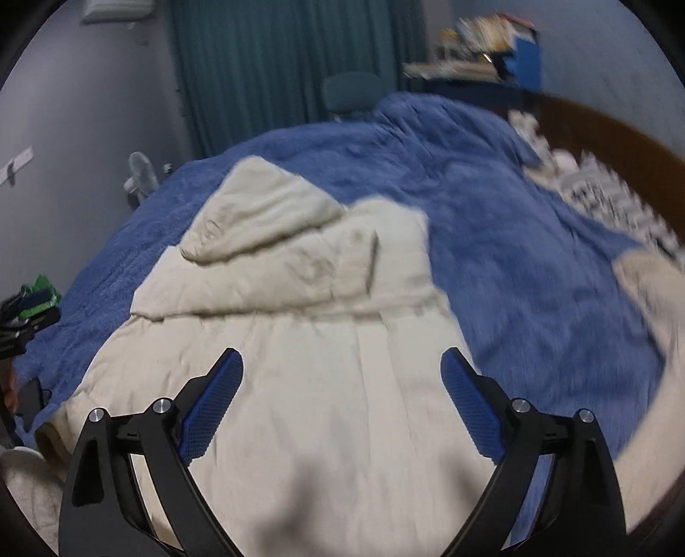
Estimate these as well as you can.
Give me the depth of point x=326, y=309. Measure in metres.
0.348 m
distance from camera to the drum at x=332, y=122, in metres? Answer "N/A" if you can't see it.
N/A
